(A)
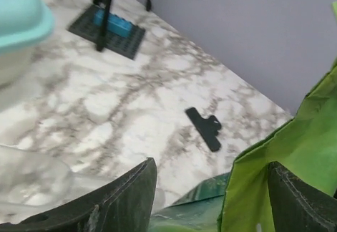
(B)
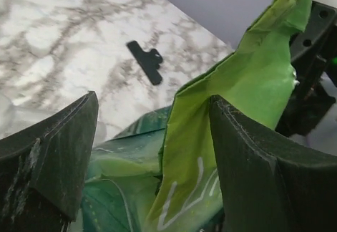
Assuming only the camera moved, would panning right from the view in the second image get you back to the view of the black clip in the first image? No
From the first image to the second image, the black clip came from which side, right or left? Right
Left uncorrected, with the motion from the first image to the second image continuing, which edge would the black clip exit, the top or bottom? Top
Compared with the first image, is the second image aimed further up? No
